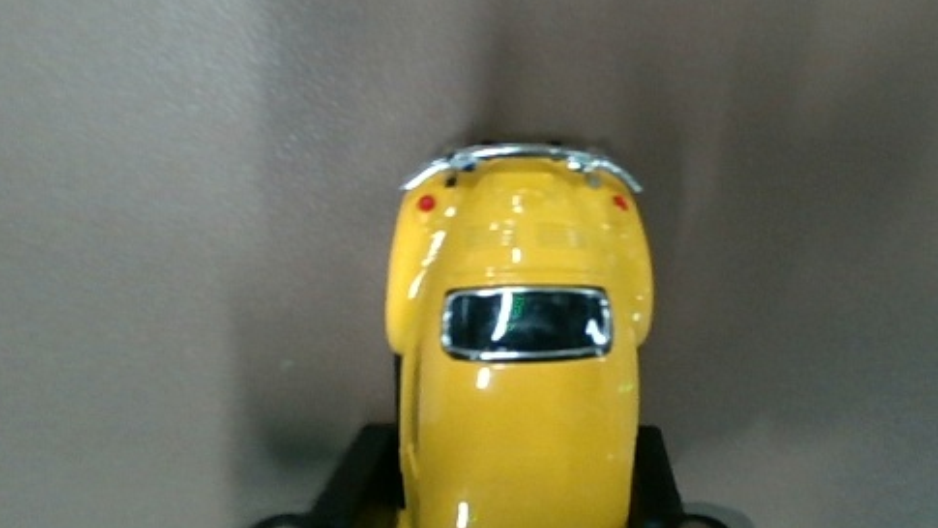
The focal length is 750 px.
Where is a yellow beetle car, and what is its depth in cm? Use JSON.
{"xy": [519, 269], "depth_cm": 11.9}
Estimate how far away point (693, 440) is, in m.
0.163
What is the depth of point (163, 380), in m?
0.146
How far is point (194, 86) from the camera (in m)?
0.131
